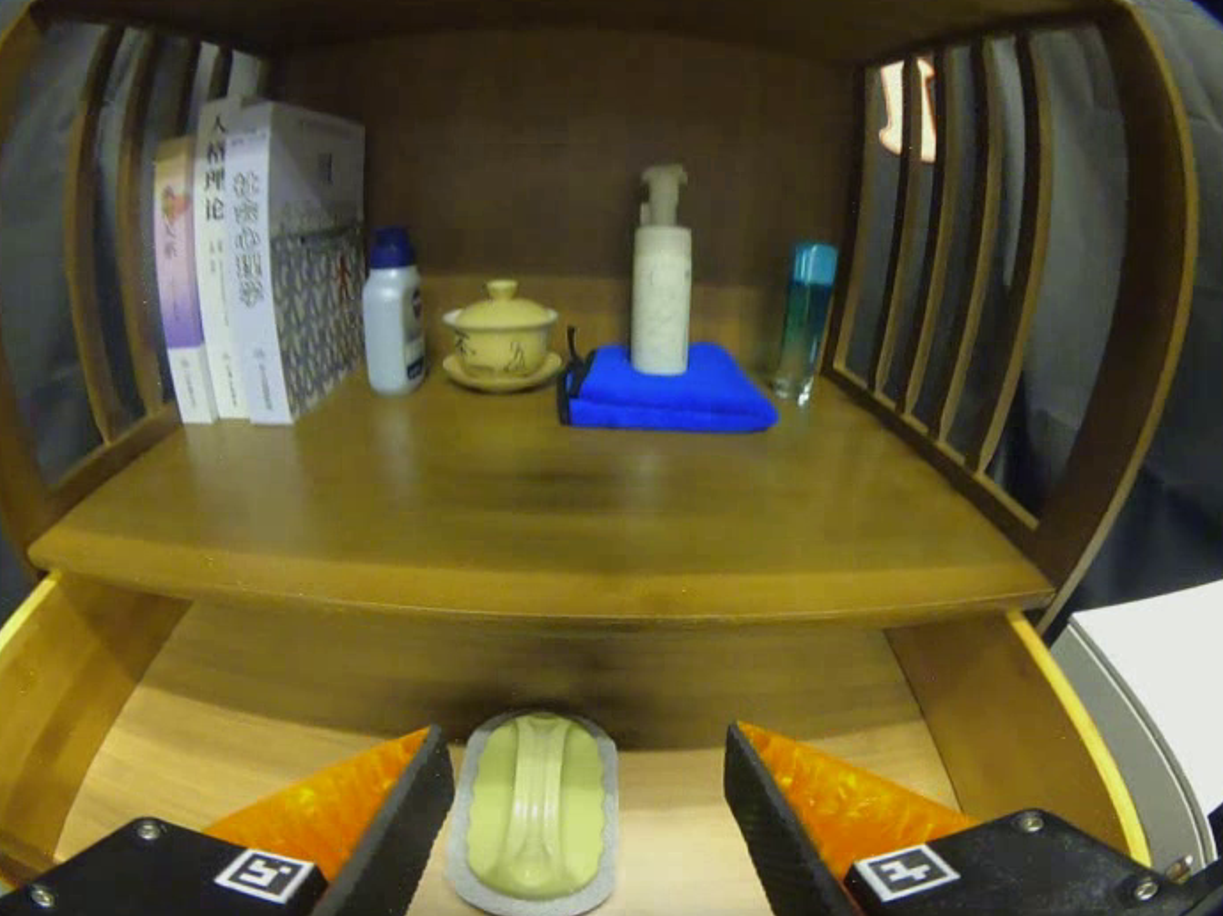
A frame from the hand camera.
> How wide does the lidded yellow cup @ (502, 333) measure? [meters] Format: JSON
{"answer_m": 0.075}
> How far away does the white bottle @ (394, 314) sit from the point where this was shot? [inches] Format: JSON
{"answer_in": 14.3}
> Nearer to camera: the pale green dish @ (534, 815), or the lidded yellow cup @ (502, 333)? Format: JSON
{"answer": "pale green dish"}
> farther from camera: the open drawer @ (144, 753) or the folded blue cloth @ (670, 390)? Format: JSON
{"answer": "folded blue cloth"}
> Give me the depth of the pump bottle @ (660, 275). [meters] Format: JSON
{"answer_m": 0.388}
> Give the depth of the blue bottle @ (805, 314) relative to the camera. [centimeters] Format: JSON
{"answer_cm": 39.5}
